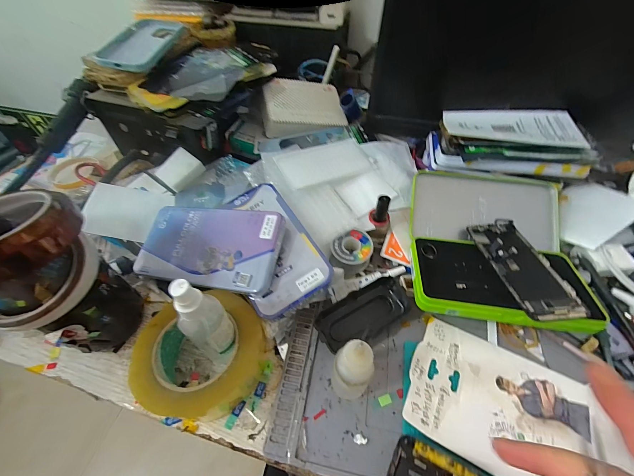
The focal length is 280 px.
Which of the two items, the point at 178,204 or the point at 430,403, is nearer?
the point at 430,403

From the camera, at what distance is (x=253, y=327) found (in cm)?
28.9

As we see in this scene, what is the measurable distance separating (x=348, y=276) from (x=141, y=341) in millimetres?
239

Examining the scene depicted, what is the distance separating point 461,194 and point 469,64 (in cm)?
23.5

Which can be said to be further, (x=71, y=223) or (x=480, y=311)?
(x=480, y=311)

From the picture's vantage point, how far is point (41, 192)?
9.21 inches

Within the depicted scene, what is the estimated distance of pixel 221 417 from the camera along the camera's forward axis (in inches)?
10.74

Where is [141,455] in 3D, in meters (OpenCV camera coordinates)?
(-0.510, 0.632, 0.802)

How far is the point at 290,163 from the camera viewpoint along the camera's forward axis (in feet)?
1.328

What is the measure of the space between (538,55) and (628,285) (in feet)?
1.197

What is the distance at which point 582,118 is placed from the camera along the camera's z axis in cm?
44.6

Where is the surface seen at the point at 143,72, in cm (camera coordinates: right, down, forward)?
(-25.0, -23.8, 39.5)

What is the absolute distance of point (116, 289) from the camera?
28.8cm

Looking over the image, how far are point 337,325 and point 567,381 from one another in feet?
0.793

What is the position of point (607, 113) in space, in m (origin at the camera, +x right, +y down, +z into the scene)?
(0.446, -0.192, 0.423)

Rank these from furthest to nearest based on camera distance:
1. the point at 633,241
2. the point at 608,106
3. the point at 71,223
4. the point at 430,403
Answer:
1. the point at 608,106
2. the point at 633,241
3. the point at 430,403
4. the point at 71,223

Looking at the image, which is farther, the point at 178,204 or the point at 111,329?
the point at 178,204

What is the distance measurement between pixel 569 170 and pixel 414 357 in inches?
12.58

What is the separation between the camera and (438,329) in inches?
12.43

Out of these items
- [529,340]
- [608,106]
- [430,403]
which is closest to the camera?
[430,403]

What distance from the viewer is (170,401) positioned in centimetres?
24.7

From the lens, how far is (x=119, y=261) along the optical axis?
35.2 centimetres

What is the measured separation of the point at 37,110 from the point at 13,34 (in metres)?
0.247
